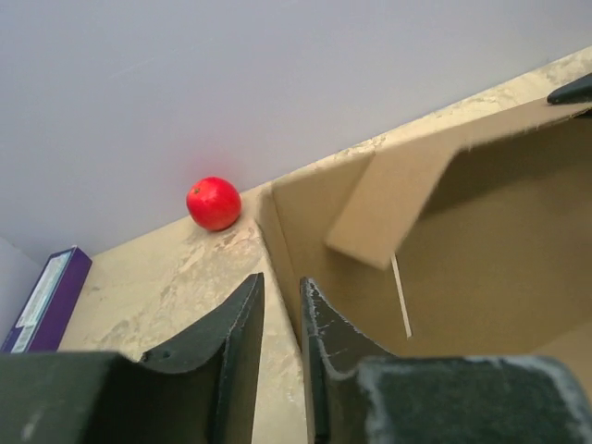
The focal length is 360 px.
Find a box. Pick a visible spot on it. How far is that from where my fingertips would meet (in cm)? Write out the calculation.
Where the fingertips would meet: pixel (281, 284), depth ≈ 14.8 cm
Box: pixel (38, 330), depth ≈ 46.1 cm
Forward = object depth − fingertip depth = 46.1 − 14.8 = 31.3 cm
Right of the fingertips ≈ -33.3 cm
Down from the fingertips ≈ 11.2 cm
Distance = √(forward² + right² + down²) = √(31.3² + (-33.3)² + 11.2²) = 47.1 cm
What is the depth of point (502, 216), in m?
0.245
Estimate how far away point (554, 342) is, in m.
0.261
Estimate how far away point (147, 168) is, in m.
0.533
